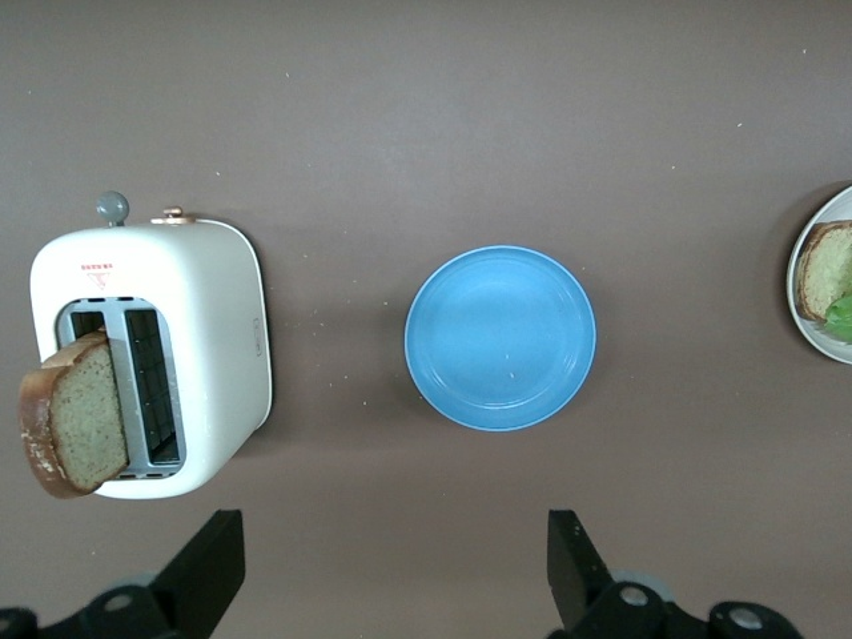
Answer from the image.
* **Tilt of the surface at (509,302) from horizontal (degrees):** 3
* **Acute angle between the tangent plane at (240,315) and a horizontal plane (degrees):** 90
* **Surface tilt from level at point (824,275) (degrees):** 4
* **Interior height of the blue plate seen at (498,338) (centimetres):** 1.4
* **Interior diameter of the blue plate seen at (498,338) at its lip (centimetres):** 18.5
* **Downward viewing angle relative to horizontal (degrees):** 78
